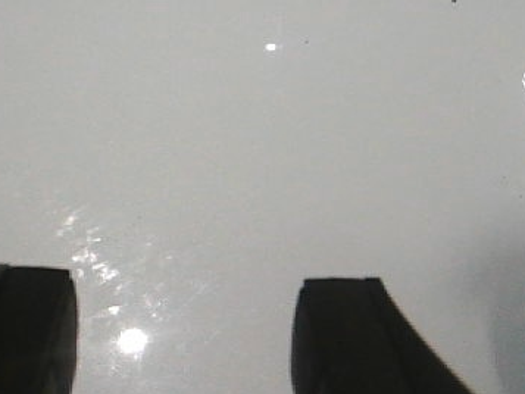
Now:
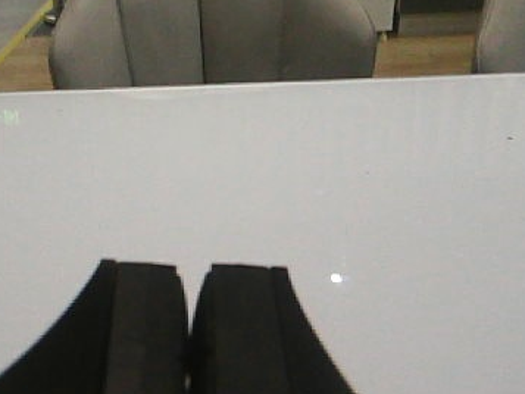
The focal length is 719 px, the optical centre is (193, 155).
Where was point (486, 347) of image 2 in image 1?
[398, 255]
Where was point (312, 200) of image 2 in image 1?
[248, 75]
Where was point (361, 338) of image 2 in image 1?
[284, 244]
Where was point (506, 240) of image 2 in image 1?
[433, 131]
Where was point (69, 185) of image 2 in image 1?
out of view
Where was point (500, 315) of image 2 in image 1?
[416, 219]
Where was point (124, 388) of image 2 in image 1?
on the gripper
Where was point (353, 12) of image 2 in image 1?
out of view
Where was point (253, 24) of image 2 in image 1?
out of view
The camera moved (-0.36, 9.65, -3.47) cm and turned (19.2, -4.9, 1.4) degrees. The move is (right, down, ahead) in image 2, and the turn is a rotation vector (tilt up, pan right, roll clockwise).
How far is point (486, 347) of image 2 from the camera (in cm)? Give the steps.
Match in image 1: (398, 255)
Lens distortion: small
Corrected for the turn = (398, 255) rotated by (-19.2, 4.9, -1.4) degrees = (501, 524)
Parallax in y = 524 − 347 = 177 px
Pixels from centre = 524 − 155 = 369 px
Depth = (focal length × move down − pixels from centre × move ahead) ÷ parallax = (719 × 9.65 − 369 × (-3.47)) ÷ 177 = (6938.35 − (-1280.43)) ÷ 177 = 8218.78 ÷ 177 = 46.4 cm
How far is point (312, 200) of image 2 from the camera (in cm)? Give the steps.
Match in image 1: (248, 75)
Lens distortion: small
Corrected for the turn = (248, 75) rotated by (-19.2, 4.9, -1.4) degrees = (314, 317)
Parallax in y = 317 − 200 = 117 px
Pixels from centre = 317 − 155 = 162 px
Depth = (focal length × move down − pixels from centre × move ahead) ÷ parallax = (719 × 9.65 − 162 × (-3.47)) ÷ 117 = (6938.35 − (-562.14)) ÷ 117 = 7500.49 ÷ 117 = 64.1 cm
